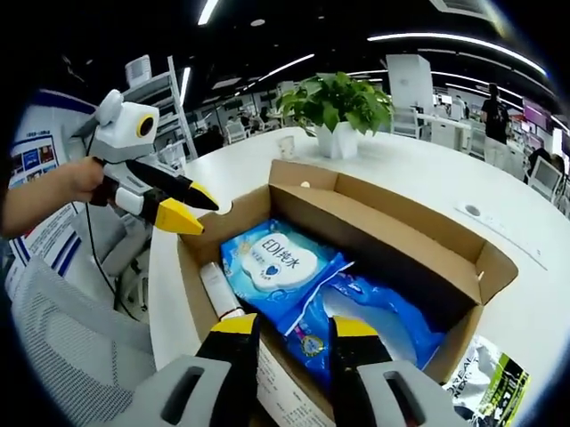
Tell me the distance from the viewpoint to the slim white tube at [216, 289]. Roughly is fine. It's roughly 20 cm from the lens.
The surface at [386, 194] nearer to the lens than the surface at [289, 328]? No
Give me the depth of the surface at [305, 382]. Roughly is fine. Its depth is about 13 cm.
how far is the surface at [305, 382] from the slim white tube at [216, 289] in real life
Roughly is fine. It's about 14 cm.
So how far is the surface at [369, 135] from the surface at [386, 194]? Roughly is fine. Close to 77 cm.
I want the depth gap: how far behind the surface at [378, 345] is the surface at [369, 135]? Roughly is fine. by 79 cm
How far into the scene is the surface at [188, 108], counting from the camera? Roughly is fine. Approximately 437 cm.
